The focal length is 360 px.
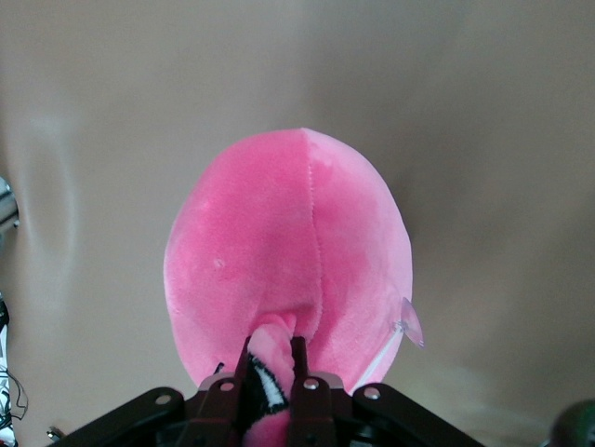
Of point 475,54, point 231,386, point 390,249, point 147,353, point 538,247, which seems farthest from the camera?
point 147,353

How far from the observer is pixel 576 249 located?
0.552 meters

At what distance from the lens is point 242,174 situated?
0.177m

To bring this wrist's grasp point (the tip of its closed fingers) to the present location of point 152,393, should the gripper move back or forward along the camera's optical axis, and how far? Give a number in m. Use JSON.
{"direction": "back", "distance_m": 0.051}

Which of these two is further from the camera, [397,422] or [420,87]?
[420,87]

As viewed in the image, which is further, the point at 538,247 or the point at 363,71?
the point at 538,247

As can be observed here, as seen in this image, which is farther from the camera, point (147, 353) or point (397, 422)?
point (147, 353)

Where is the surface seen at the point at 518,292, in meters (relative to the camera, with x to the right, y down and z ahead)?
(0.368, 0.114, 0.600)

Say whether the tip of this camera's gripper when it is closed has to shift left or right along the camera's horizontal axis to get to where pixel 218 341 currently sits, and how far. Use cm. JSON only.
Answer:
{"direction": "left", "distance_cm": 2.5}

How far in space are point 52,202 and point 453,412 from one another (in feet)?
2.843

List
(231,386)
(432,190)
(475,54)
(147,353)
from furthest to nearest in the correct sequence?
(147,353), (432,190), (475,54), (231,386)

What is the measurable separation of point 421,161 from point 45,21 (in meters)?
0.491

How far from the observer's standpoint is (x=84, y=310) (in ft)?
2.153

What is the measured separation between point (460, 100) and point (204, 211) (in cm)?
39.5

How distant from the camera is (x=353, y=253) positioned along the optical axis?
0.554 feet

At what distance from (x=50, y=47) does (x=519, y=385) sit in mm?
965

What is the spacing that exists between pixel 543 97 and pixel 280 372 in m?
0.487

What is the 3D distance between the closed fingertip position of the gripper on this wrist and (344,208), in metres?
0.076

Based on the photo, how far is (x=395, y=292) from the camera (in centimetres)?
18.0

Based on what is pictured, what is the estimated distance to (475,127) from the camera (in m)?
0.460

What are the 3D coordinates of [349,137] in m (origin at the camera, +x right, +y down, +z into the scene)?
(0.065, -0.115, 0.473)

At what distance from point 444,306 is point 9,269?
29.63 inches

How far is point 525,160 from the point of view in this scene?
48.1 cm

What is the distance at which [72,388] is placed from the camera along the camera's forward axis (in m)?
0.784

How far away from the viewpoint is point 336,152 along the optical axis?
0.184 m

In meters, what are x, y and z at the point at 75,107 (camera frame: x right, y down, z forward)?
(-0.293, -0.153, 0.466)

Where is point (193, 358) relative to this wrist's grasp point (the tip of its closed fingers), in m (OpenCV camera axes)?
(-0.038, 0.001, 0.001)
